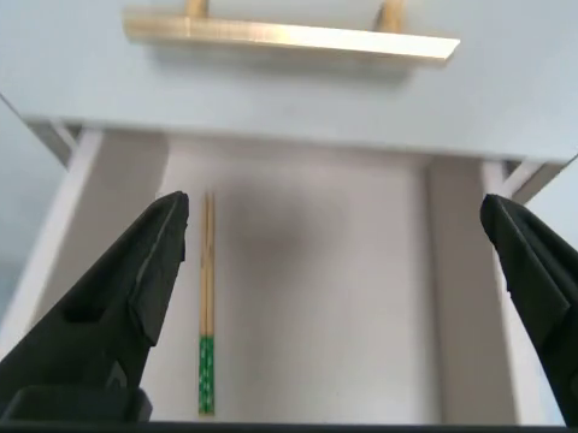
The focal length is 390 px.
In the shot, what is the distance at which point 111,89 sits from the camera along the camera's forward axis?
26.2cm

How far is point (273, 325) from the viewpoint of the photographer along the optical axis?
16.47 inches

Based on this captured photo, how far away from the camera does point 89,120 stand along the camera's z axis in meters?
0.289

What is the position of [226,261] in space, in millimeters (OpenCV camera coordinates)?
(-68, 50, 447)

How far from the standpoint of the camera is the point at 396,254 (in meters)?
0.450

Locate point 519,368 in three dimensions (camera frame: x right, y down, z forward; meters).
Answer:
(0.163, 0.108, 0.274)

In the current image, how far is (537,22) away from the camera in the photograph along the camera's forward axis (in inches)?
7.79

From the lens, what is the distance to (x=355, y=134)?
0.282m

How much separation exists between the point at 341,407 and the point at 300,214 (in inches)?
8.29

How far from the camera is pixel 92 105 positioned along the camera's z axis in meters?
0.276

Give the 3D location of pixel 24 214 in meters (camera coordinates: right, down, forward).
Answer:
(-0.276, -0.002, 0.430)

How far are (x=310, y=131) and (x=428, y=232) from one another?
9.51 inches

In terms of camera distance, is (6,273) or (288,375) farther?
(6,273)

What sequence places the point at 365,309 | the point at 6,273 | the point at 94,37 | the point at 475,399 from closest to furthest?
the point at 94,37, the point at 475,399, the point at 365,309, the point at 6,273

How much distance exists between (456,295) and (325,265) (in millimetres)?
143

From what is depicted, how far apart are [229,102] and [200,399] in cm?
28.1

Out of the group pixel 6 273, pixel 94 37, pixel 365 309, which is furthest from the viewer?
pixel 6 273

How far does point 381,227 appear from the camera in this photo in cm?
46.5

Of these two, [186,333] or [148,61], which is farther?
[186,333]

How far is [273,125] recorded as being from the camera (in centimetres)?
28.1

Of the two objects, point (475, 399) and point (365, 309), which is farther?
point (365, 309)

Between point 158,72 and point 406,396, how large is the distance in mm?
358

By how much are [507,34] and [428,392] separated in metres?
0.328
